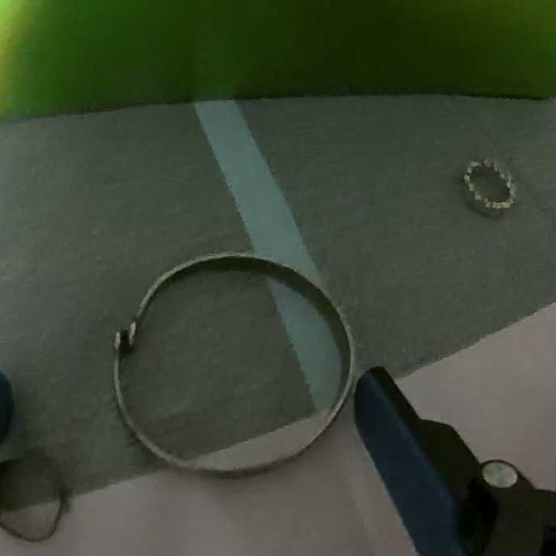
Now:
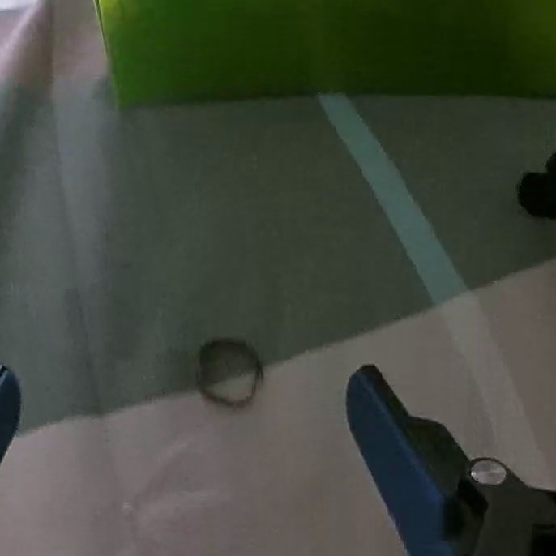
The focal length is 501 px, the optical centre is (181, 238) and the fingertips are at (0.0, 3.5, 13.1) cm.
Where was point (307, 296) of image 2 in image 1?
[135, 396]
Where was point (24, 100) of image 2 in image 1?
out of view
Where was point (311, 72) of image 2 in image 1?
[199, 70]
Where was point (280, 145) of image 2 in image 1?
[134, 174]
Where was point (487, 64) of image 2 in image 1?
[427, 54]
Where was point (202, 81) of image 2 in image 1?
[52, 89]
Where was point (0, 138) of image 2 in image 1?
out of view
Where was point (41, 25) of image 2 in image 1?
out of view
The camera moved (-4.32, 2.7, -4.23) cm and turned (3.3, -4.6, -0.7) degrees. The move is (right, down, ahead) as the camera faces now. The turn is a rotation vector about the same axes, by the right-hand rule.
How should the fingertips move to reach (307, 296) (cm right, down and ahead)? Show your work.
Match in image 1: (135, 396)
Lens distortion: small
Corrected for the turn = (135, 396) rotated by (-3.3, 4.6, 0.7) degrees = (173, 427)
Shift in x = 173 - 307 = -134 px
Pixels from centre = 173 - 181 = -8 px
Depth = (focal length × move right - pixels from centre × move ahead) / shift = (501 × (-4.32) - (-8) × (-4.23)) / (-134) = (-2164.32 - 33.84) / (-134) = -2198.16 / (-134) = 16.4 cm
Right of the camera ≈ 4.2 cm
Down from the camera ≈ 2.0 cm
From the fingertips = (right, down, depth) - fingertips = (4.2, 2.0, 16.4) - (0.0, 3.5, 13.1) = (4.2, -1.5, 3.3) cm
Between the fingers? no
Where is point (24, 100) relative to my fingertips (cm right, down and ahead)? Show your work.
Match in image 1: out of view, so can't triangulate
Estimated depth ≈ 22.0 cm
Right of the camera ≈ -7.4 cm
Down from the camera ≈ -6.4 cm
From the fingertips = (right, down, depth) - fingertips = (-7.4, -6.4, 22.0) - (0.0, 3.5, 13.1) = (-7.4, -9.9, 8.9) cm
Between the fingers? no
